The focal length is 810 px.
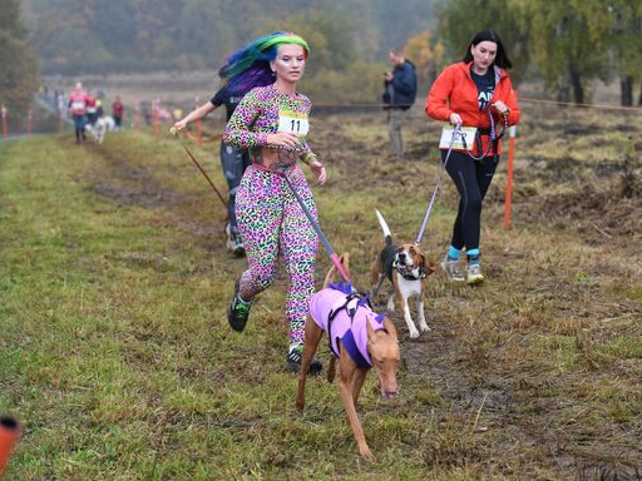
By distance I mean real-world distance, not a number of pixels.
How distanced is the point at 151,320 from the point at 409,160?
11177 mm

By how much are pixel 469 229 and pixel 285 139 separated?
274 centimetres

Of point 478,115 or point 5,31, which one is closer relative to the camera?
point 478,115

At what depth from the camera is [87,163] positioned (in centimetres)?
1894

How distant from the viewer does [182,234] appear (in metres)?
10.2

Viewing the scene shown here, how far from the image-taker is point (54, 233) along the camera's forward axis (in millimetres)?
9985

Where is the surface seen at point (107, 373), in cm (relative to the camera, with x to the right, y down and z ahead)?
(-134, 84, 511)

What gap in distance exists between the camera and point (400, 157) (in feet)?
56.6

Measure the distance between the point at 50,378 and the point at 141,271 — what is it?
3.18 metres

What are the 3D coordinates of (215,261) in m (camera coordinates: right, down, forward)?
(-1.13, 0.22, 8.68)

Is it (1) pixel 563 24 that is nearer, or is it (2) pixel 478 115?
(2) pixel 478 115

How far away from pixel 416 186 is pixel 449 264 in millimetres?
5651

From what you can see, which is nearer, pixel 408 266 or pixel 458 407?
pixel 458 407

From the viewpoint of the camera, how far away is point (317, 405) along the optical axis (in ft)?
15.1

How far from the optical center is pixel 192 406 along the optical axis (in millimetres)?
4557

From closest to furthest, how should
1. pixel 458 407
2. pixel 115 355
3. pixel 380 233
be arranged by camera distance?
pixel 458 407, pixel 115 355, pixel 380 233

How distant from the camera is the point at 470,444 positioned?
13.2ft

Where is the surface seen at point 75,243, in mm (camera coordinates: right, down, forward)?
(-2880, 37, 9593)

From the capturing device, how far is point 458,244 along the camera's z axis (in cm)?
759

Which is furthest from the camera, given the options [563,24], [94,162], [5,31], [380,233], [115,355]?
[5,31]

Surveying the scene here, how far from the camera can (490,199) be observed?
456 inches

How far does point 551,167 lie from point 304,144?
32.5ft

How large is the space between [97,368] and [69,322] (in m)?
1.11
